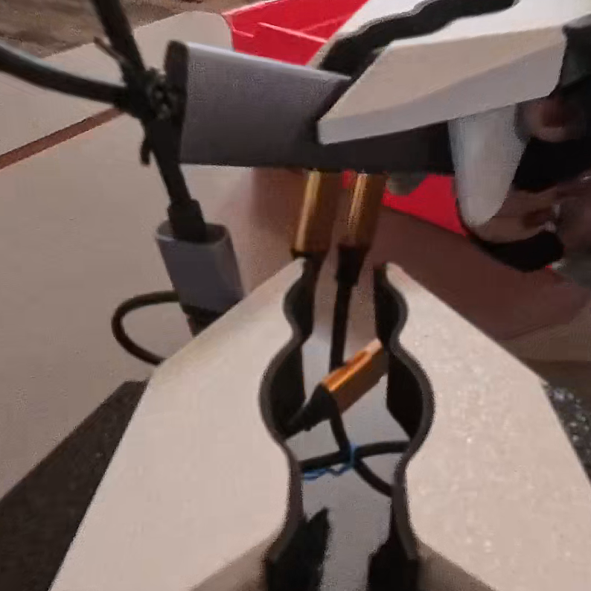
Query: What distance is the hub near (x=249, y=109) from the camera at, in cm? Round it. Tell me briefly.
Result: 12cm or so.
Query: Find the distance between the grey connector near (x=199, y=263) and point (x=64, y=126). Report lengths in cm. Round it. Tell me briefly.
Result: My estimate is 47cm.
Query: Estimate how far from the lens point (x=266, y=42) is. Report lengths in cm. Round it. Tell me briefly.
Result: The depth is 41cm.
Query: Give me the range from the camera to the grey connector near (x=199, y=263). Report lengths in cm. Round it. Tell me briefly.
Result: 12cm from the camera.
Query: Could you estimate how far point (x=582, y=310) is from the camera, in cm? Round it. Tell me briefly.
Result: 33cm, roughly.
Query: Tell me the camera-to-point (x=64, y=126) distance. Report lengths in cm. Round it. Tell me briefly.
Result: It's 54cm away.
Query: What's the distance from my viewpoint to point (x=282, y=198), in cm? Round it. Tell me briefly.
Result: Close to 44cm.
